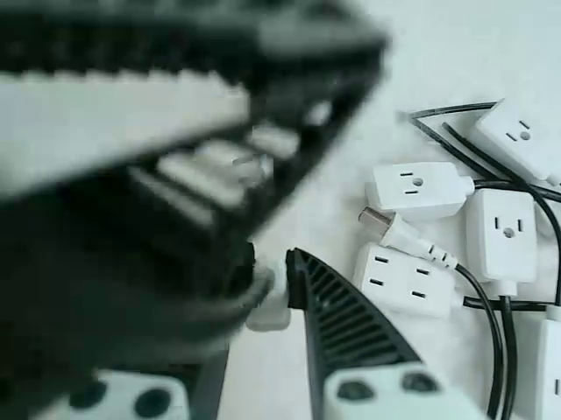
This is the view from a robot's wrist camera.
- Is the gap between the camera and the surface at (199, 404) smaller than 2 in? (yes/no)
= No
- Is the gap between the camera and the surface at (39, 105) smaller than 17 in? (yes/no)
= Yes
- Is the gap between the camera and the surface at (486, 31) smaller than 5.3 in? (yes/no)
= No
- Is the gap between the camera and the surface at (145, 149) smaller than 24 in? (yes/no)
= Yes
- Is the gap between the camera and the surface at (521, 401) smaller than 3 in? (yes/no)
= No
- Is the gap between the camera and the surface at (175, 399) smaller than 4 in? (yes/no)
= Yes
